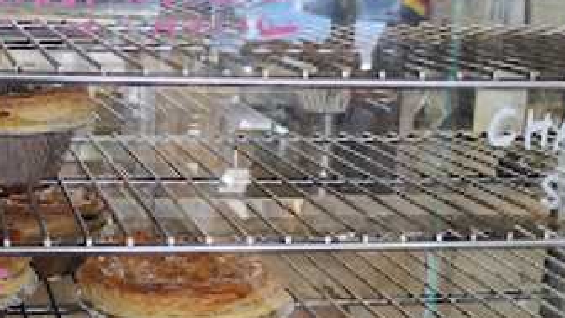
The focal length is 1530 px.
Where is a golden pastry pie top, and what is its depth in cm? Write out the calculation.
Location: (184, 290)
Endpoints: (79, 283), (290, 298)
Span in pixels = sqrt((290 - 79)^2 + (298 - 283)^2) = 212 px
True span: about 10.1 cm
Distance from the camera = focal length * true span / span in pixels = 1530 * 10.1 / 212 = 72.9 cm
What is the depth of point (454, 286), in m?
0.847
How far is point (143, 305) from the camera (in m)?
0.720
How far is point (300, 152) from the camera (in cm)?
81.0
